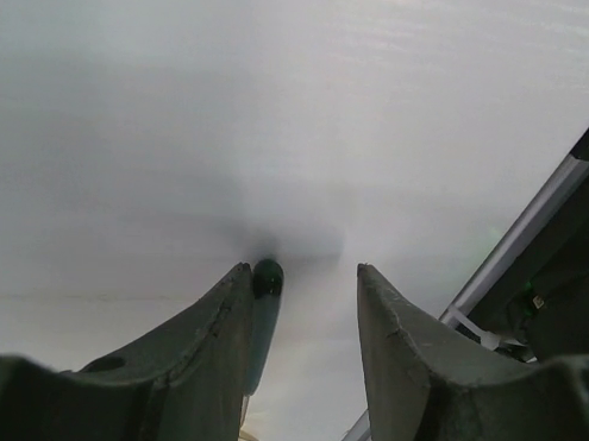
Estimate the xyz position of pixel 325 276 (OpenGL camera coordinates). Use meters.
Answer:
(0.012, -0.021, -0.171)

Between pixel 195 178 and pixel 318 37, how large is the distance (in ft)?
0.167

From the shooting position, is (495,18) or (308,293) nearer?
(495,18)

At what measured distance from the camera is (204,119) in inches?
4.48

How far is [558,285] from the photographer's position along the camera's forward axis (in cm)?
16.7

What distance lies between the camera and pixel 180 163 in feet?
0.404

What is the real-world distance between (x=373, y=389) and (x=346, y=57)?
0.257ft

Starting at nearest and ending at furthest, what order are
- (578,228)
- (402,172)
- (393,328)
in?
(393,328) → (402,172) → (578,228)

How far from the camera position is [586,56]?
0.371 ft

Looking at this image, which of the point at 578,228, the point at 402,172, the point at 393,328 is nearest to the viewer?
the point at 393,328

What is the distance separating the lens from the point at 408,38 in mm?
104

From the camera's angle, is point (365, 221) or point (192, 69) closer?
point (192, 69)

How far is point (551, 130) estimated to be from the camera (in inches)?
5.13

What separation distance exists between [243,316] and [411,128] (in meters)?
0.067

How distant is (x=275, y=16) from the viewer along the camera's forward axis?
0.318 ft

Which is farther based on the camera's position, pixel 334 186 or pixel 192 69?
pixel 334 186

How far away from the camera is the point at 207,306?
0.350 ft

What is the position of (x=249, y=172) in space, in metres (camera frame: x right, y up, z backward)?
(-0.012, 0.013, -0.129)

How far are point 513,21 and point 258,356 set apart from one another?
0.461 ft

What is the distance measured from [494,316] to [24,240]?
7.19 inches

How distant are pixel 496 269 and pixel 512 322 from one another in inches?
1.19

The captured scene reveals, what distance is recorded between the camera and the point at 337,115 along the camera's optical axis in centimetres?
11.8

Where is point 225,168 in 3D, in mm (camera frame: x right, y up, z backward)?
(-19, 14, -126)
